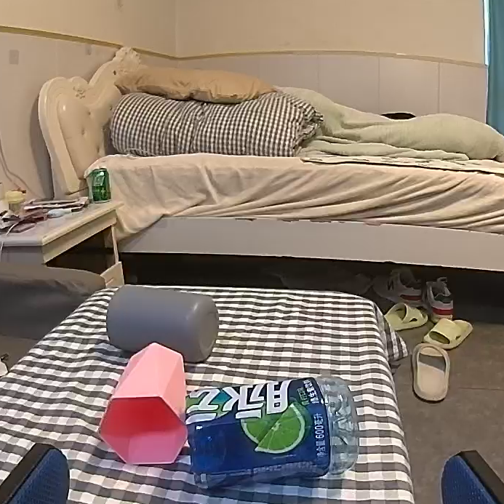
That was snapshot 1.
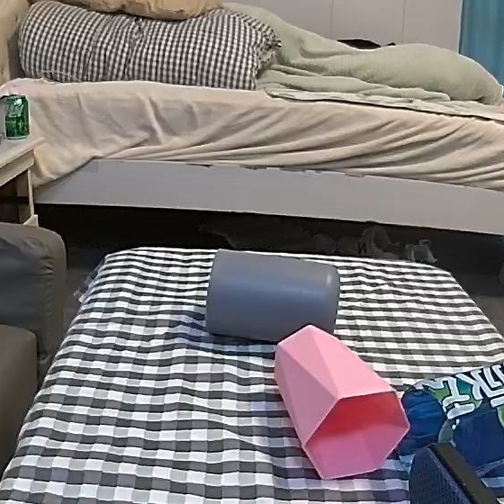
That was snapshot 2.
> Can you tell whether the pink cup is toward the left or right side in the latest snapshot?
Right
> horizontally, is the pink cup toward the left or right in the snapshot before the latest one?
Left
